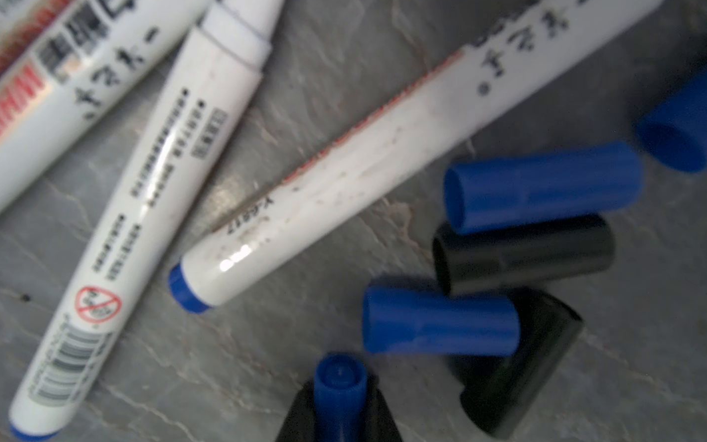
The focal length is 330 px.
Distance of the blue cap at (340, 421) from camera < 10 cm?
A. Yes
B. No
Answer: A
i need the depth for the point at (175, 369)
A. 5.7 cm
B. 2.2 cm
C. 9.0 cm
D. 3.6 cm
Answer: C
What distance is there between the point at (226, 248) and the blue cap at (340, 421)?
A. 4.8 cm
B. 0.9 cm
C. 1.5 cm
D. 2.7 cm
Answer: A
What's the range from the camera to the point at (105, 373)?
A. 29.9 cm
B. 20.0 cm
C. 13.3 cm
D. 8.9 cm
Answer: D
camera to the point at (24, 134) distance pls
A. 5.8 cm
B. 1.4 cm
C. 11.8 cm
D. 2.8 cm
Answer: A
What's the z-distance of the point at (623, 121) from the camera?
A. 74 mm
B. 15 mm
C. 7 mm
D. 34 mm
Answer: A
